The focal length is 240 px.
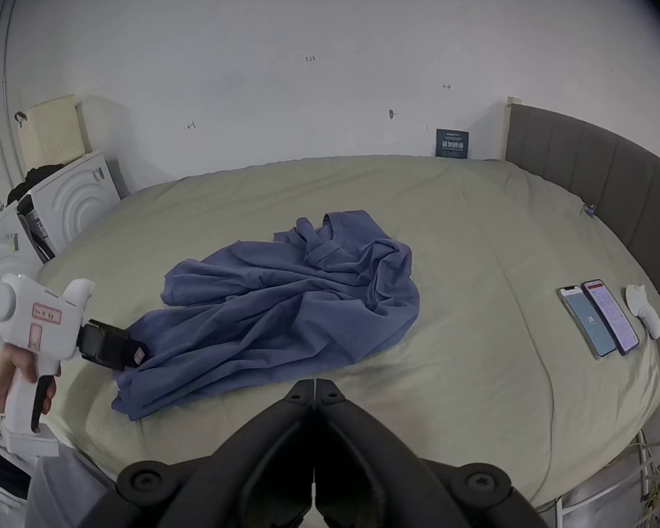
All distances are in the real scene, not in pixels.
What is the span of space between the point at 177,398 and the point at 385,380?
0.757 feet

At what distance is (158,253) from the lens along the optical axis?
1.530ft

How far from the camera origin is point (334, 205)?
0.55 m

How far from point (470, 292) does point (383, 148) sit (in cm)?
97.2

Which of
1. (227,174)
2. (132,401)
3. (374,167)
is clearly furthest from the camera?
(227,174)

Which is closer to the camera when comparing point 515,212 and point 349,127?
point 515,212

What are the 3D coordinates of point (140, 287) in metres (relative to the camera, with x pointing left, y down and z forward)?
(0.366, 0.040, 0.376)

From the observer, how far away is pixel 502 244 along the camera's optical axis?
0.40 meters

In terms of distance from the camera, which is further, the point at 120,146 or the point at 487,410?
the point at 120,146

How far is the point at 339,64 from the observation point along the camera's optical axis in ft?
2.80

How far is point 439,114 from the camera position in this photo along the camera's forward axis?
37.56 inches

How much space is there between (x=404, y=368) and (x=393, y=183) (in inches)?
21.44

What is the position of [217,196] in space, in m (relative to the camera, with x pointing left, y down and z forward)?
(0.354, -0.219, 0.705)

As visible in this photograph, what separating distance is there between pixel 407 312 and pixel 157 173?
155.0 centimetres

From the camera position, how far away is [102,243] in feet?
1.87

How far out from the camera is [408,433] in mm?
183

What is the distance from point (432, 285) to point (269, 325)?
0.761 feet

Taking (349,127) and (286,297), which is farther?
(349,127)

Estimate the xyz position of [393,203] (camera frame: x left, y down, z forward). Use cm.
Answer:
(-14.8, -14.1, 54.7)

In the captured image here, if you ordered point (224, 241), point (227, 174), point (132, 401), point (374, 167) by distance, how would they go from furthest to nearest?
1. point (227, 174)
2. point (374, 167)
3. point (224, 241)
4. point (132, 401)

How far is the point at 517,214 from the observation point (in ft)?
1.59

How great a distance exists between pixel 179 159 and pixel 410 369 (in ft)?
4.76

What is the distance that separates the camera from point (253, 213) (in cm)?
56.0
